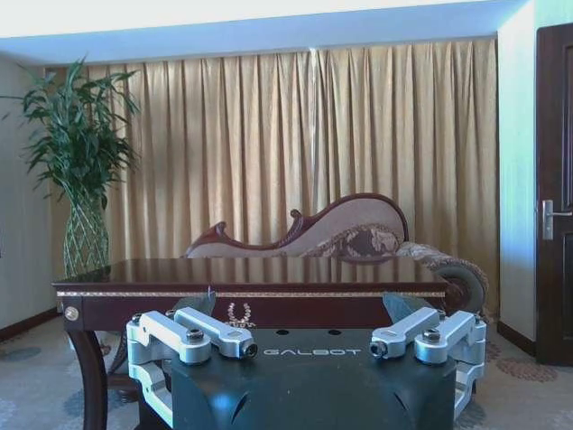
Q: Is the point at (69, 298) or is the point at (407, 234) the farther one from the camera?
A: the point at (407, 234)
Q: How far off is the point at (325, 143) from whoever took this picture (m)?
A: about 3.1 metres
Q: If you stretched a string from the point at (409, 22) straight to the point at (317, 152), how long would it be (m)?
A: about 1.2 metres
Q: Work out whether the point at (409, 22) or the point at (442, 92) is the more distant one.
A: the point at (442, 92)
